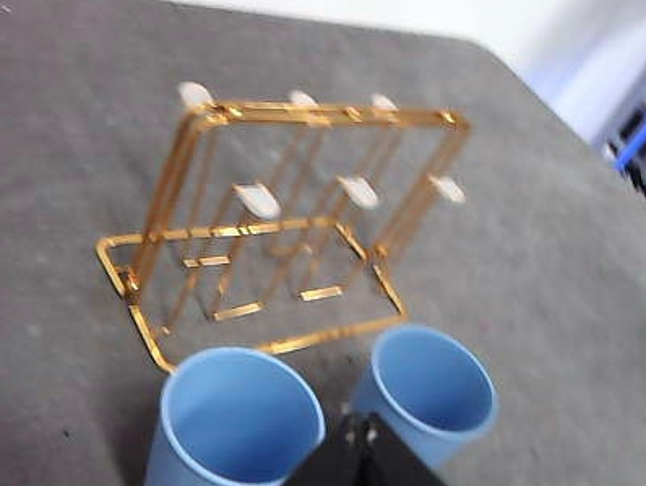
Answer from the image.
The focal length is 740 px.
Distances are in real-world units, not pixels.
the point at (127, 272) → the point at (367, 15) length ... 66 cm
depth of the cup rack near (291, 215) ... 68 cm
farther from lens, the point at (223, 442) or the point at (367, 15) ... The point at (367, 15)
the point at (500, 394) range from camera ... 61 cm
the point at (325, 444) to the cup rack near (291, 215) dist ... 57 cm
depth of the point at (529, 137) ... 101 cm
lens-to-point at (515, 101) distance ... 109 cm
